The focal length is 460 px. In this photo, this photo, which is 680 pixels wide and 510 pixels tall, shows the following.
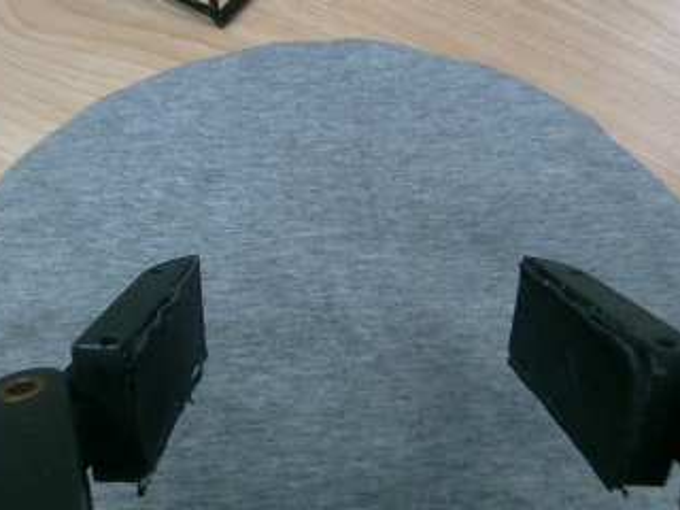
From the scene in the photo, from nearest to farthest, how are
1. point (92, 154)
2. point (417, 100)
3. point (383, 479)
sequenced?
point (383, 479), point (92, 154), point (417, 100)

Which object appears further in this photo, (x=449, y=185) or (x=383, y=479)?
(x=449, y=185)

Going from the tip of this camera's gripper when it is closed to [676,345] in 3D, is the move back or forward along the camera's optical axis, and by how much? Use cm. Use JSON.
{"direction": "back", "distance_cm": 4.8}

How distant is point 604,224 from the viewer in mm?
139

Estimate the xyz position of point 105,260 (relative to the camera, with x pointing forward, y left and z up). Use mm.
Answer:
(122, 64, -1)

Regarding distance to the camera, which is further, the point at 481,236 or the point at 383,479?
the point at 481,236

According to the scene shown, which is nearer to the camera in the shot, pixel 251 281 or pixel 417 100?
pixel 251 281

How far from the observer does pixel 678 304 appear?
5.29 inches

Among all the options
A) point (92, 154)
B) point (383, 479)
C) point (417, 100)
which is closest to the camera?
point (383, 479)

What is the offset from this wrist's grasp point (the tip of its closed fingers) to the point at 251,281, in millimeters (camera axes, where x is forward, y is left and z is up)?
(13, 28, -1)

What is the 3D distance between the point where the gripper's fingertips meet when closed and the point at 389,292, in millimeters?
20

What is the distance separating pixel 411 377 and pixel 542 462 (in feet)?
0.124

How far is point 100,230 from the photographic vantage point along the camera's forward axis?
12.4cm

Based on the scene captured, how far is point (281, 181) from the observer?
0.139 m

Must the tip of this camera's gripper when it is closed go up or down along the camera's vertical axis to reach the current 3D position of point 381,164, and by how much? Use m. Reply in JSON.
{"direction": "up", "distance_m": 0.034}

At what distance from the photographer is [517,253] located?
0.137 metres

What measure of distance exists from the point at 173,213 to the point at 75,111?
0.180ft

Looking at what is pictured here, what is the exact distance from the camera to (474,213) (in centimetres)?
14.0

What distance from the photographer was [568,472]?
116 millimetres

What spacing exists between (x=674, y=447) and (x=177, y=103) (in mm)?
146

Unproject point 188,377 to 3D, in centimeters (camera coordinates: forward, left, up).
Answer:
(8.4, 2.8, -2.3)

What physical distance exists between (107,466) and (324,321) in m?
0.067

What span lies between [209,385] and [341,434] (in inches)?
1.38

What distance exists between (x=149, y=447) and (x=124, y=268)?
68mm

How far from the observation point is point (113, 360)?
6.1cm

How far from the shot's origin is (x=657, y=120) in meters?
0.170

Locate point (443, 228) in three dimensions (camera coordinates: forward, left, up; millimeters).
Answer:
(138, -30, 8)
